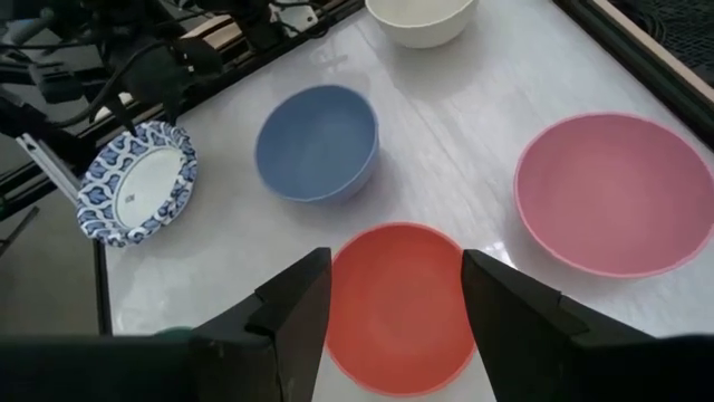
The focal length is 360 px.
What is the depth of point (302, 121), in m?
0.457
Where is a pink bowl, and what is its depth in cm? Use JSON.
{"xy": [614, 190], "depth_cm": 34.5}
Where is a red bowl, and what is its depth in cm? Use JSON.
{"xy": [396, 302], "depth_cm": 37.4}
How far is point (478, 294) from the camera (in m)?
0.091
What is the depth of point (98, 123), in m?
0.595
